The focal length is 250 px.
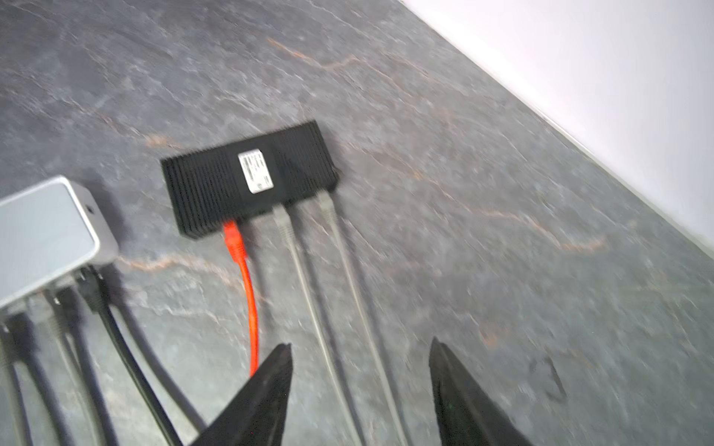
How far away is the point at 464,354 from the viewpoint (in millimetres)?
249

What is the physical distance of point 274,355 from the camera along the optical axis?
0.273 ft

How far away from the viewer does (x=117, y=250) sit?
0.693 ft

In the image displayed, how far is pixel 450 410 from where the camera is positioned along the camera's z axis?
78 mm

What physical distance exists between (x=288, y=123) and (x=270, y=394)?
256 millimetres

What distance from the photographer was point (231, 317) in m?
0.215

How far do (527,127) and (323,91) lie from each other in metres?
0.289

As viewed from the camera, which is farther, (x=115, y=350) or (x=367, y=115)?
(x=367, y=115)

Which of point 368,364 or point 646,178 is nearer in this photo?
point 368,364

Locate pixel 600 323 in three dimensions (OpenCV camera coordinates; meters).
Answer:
(0.281, 0.120, 0.294)

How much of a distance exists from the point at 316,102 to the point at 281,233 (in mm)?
151

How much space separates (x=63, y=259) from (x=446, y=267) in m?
0.323

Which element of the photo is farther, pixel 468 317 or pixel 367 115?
pixel 367 115

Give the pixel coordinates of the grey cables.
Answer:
[302, 273]

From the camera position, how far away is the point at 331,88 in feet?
0.995

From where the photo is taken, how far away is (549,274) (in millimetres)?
297

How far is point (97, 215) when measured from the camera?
8.22 inches

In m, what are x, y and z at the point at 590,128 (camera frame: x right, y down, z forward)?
(0.334, -0.117, 0.365)
